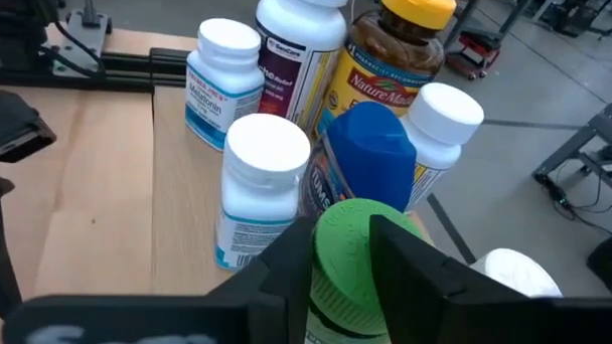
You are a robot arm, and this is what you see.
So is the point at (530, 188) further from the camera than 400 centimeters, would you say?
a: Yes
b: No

b

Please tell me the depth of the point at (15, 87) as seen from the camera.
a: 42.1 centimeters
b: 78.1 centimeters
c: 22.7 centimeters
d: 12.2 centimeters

a

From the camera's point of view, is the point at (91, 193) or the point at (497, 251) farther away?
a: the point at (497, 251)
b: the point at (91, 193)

b

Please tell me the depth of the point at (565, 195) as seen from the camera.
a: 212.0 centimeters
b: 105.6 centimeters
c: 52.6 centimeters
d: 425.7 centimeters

a

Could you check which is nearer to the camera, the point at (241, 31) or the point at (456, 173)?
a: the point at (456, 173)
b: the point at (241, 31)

b

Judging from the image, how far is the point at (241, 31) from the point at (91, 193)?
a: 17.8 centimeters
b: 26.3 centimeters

b

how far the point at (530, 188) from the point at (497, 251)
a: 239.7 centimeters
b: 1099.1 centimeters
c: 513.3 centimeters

a

